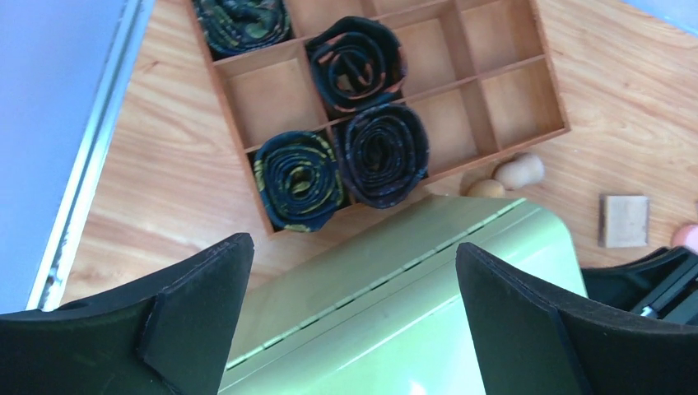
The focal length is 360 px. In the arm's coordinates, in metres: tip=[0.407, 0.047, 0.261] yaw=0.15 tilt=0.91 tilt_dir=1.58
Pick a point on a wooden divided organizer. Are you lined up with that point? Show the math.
Wooden divided organizer: at (478, 90)
Spot straight below the gripper: (319, 224)
Error right in the image ≈ 0.168 m
Error up in the image ≈ 0.144 m
Image right, in the arm's axes = (cos(yaw), sin(yaw)) = (cos(0.15), sin(0.15)) = (0.989, 0.149)
Image up, in the arm's axes = (-sin(yaw), cos(yaw)) = (-0.149, 0.989)
Move = error right × image right + error up × image up = 0.168 × (0.989, 0.149) + 0.144 × (-0.149, 0.989) = (0.145, 0.167) m
New position = tip + move = (0.407, 0.047) + (0.145, 0.167) = (0.552, 0.214) m
Length of the move = √(0.145² + 0.167²) = 0.221 m
Lined up (within 0.02 m)? 0.221 ≥ 0.02, so no
